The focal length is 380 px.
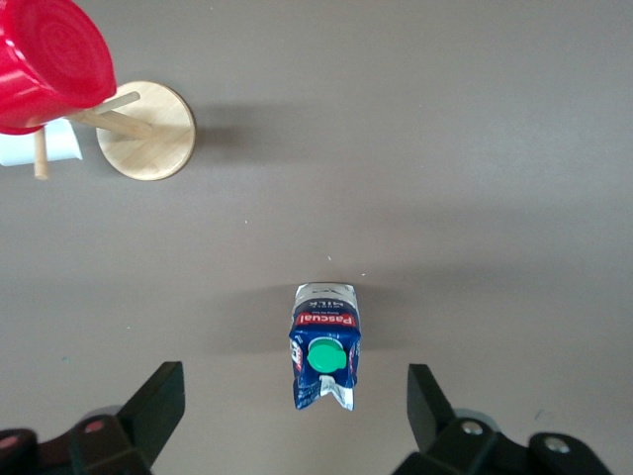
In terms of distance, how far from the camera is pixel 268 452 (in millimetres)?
578

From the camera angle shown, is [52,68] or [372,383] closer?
[52,68]

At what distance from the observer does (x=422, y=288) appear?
53.9 centimetres

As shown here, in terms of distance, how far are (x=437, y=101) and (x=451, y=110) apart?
2.2cm

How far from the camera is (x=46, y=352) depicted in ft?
1.811

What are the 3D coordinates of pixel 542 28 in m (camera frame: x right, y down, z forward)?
(0.287, -0.275, 0.489)

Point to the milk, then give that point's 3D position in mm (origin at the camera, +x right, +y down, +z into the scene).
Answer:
(324, 356), at (5, 105, 350)

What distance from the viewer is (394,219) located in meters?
0.525

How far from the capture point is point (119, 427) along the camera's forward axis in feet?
0.342

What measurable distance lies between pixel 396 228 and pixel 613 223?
0.303 metres

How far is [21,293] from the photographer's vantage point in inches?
21.19

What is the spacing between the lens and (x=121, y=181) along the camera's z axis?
1.692ft

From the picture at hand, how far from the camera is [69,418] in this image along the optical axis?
22.37 inches

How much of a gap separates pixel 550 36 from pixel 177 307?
0.617 m

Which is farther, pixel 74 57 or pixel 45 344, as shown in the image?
pixel 45 344

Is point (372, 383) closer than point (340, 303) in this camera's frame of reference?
No

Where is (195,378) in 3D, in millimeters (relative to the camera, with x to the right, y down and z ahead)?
(-182, 200, 559)

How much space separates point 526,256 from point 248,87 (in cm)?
44.3
